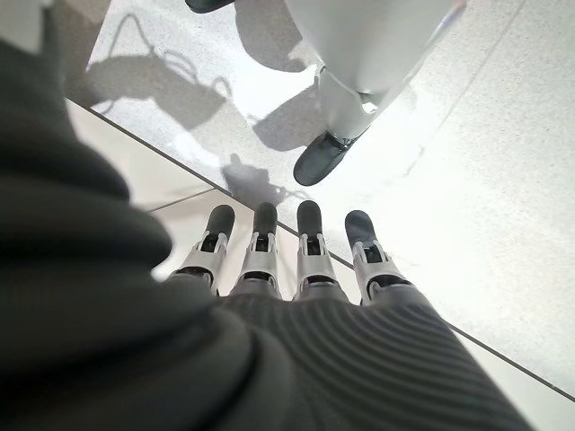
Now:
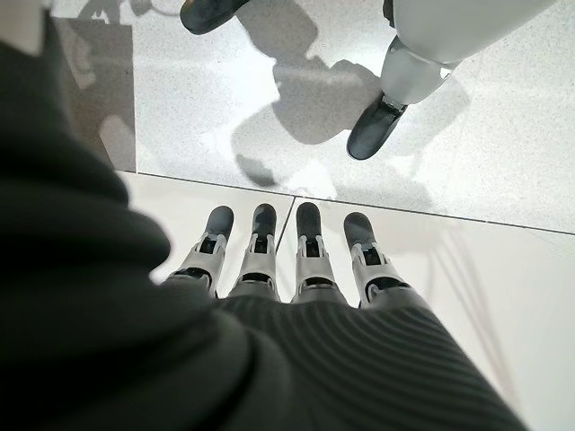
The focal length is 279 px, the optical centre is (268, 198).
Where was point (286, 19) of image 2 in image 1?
[278, 17]
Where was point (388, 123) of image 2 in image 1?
[333, 156]
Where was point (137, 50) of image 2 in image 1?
out of view
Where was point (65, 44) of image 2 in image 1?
out of view
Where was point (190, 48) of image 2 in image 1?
[178, 1]
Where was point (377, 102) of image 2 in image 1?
[325, 133]
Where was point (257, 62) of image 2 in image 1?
[236, 45]
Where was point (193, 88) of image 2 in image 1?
[165, 41]
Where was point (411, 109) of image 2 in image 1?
[357, 155]
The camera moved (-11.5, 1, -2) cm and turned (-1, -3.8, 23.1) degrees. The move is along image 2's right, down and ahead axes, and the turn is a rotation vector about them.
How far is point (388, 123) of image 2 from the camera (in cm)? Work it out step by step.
Same point in image 1: (333, 156)
Lens distortion: small
With the camera's turn undone = (333, 156) rotated by (1, 3.8, -23.1) degrees = (329, 124)
Shift in x = 329 - 388 = -59 px
Pixels from centre = 329 - 268 = 61 px
Depth = (focal length * move right - pixels from centre * move ahead) / shift = (279 * (-11.5) - 61 * (-2)) / (-59) = (-3208.5 - (-122)) / (-59) = -3086.5 / (-59) = 52.3 cm
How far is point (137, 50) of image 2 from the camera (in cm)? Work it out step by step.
Same point in image 1: out of view, so can't triangulate
Depth by eye: about 60.3 cm
